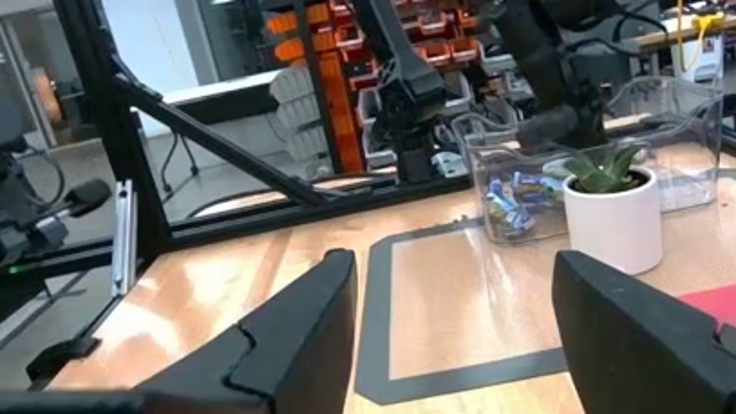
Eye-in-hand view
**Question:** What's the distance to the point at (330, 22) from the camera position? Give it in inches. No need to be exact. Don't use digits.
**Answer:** One hundred inches

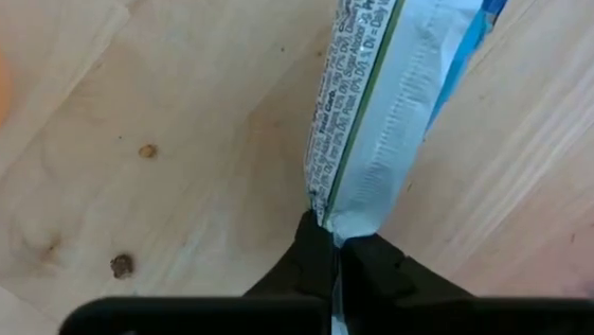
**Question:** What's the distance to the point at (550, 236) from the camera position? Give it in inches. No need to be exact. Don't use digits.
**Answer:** Five inches

